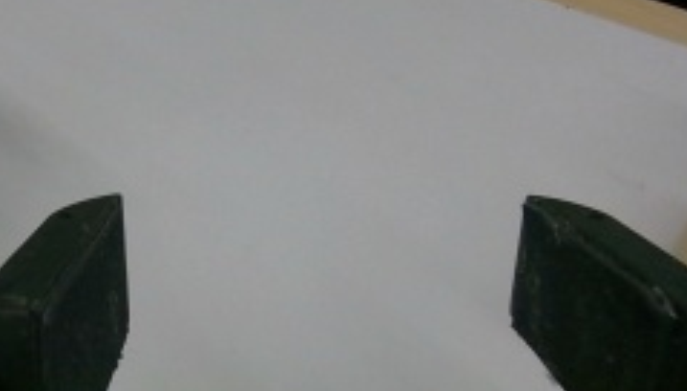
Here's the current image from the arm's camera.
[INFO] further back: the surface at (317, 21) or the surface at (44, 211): The surface at (317, 21).
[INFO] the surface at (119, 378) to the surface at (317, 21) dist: 245 mm.
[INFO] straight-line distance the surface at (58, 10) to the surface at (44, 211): 174 mm.
